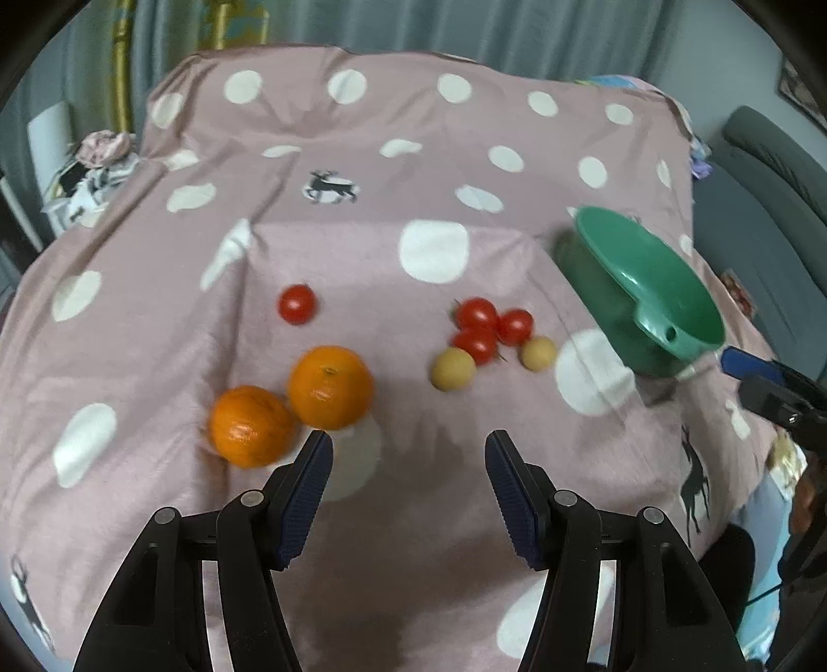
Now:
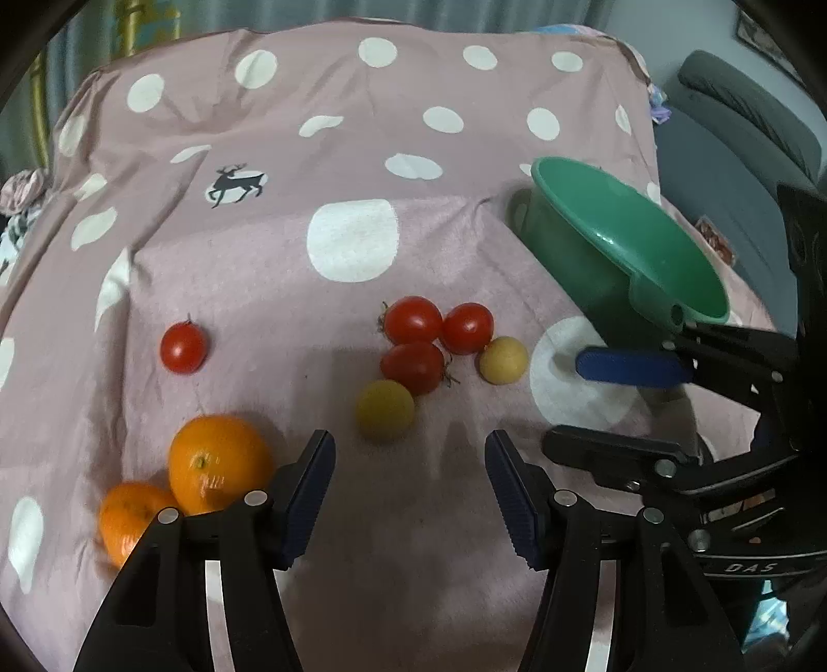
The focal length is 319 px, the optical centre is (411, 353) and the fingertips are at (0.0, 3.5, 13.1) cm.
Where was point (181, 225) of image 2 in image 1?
[289, 212]
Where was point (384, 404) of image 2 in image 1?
[456, 363]
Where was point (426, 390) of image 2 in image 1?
[482, 362]
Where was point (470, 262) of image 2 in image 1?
[520, 281]
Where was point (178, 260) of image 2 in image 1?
[293, 238]
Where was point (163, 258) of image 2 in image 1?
[280, 234]
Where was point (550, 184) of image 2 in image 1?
[587, 230]
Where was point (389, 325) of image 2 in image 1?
[459, 315]
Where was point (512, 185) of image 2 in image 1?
[558, 226]
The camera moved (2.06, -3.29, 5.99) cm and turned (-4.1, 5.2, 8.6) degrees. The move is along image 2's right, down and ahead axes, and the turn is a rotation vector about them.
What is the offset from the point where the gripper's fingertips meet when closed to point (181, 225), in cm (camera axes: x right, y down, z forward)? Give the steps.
Same point in image 1: (289, 212)
Lens distortion: too large to triangulate
Depth ≈ 20.4 cm
Right of the camera ≈ -19.7 cm
Down from the camera ≈ -11.0 cm
From the fingertips = (right, down, depth) - fingertips = (-19.7, -11.0, 20.4) - (0.0, 3.5, 13.1) = (-19.7, -14.5, 7.3) cm
Would the fingertips close on that exact spot? no
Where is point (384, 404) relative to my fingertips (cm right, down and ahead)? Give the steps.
Same point in image 1: (456, 363)
Lens distortion: small
Without the rotation = (456, 363) rotated by (4.1, -5.2, -8.6) degrees = (426, 336)
Shift in y = 336 - 404 = -68 px
Pixels from centre = 336 - 353 = -17 px
Depth = (focal length * move down - pixels from centre * move ahead) / shift = (319 * (-3.29) - (-17) * 5.99) / (-68) = (-1049.51 - (-101.83)) / (-68) = -947.68 / (-68) = 13.9 cm
Right of the camera = (x - centre x) * depth / focal length = (384 - 411) * 13.9 / 319 = -1.2 cm
Down from the camera = (y - centre y) * depth / focal length = (404 - 353) * 13.9 / 319 = 2.2 cm
From the fingertips = (right, down, depth) - fingertips = (-1.2, 2.2, 13.9) - (0.0, 3.5, 13.1) = (-1.2, -1.3, 0.8) cm
Would the fingertips close on that exact spot? maybe
